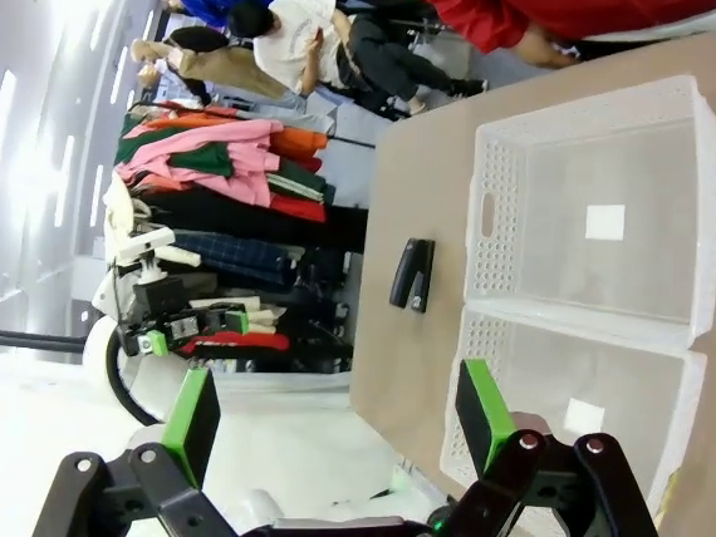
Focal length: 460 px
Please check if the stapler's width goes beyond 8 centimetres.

No.

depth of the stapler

69.8 centimetres.

